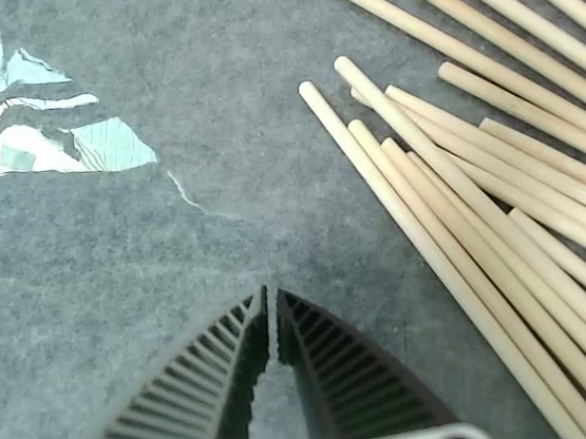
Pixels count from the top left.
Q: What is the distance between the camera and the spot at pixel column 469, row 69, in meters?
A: Measured from the camera, the spot at pixel column 469, row 69 is 0.165 meters away.
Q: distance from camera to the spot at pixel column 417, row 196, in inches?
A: The camera is separated from the spot at pixel column 417, row 196 by 6.0 inches.
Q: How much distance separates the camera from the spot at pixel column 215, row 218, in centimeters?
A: The spot at pixel column 215, row 218 has a depth from the camera of 16.1 centimeters.
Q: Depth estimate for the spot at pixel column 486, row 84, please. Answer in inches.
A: The spot at pixel column 486, row 84 is at a depth of 6.2 inches.
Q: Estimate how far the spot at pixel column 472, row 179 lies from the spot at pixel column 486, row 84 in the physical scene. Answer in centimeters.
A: Between the spot at pixel column 486, row 84 and the spot at pixel column 472, row 179, the distance is 3.3 centimeters.
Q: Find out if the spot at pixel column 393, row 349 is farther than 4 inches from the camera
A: yes
